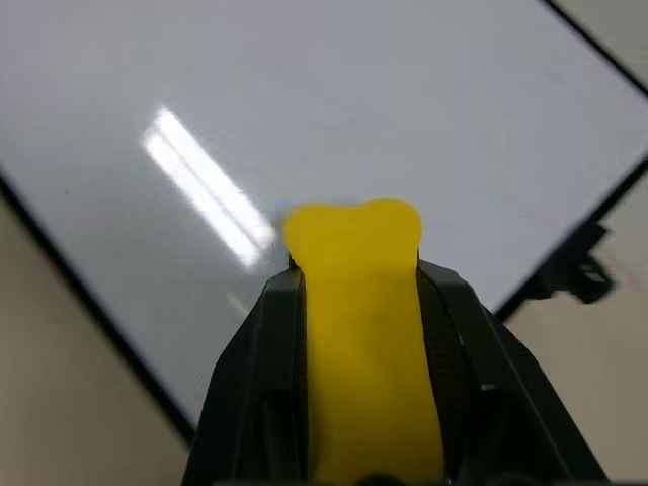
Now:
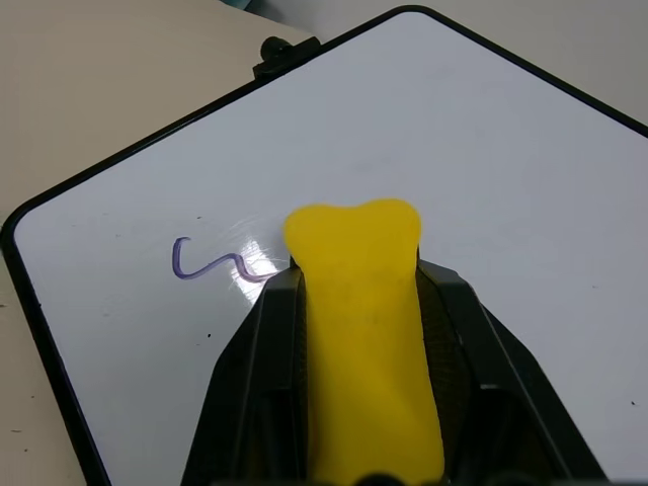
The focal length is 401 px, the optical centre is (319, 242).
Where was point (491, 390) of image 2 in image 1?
on the gripper
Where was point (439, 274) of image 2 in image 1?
on the gripper
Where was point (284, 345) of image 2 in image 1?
on the gripper
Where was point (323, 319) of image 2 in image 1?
moved
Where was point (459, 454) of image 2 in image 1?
on the gripper
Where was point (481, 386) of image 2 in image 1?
on the gripper
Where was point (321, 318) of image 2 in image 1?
moved
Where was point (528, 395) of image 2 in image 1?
on the gripper
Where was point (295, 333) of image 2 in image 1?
on the gripper
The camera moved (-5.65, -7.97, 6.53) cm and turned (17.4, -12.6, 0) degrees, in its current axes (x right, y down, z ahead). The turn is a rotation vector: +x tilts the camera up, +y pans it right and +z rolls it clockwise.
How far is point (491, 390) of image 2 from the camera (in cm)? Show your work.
Same point in image 1: it moves with the camera, so can't triangulate
Depth ≈ 6.1 cm
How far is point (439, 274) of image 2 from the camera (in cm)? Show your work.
Same point in image 1: it moves with the camera, so can't triangulate
Depth ≈ 9.0 cm
